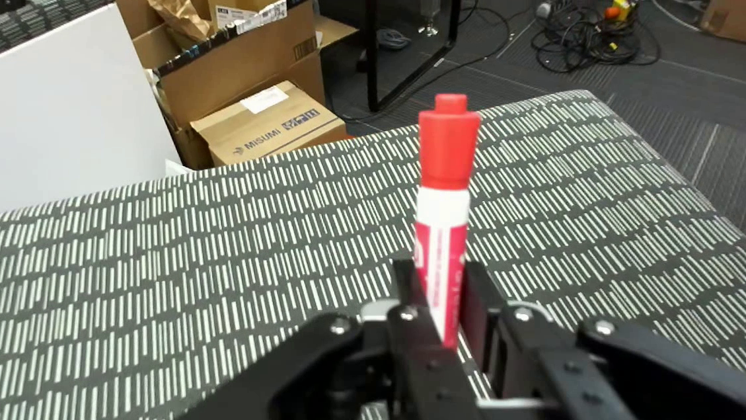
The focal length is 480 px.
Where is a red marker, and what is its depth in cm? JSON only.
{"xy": [448, 123], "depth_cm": 14.5}
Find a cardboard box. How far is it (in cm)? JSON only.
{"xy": [278, 121], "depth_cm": 112.3}
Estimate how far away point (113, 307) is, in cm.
36.7
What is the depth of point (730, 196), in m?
1.163
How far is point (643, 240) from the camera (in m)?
0.388
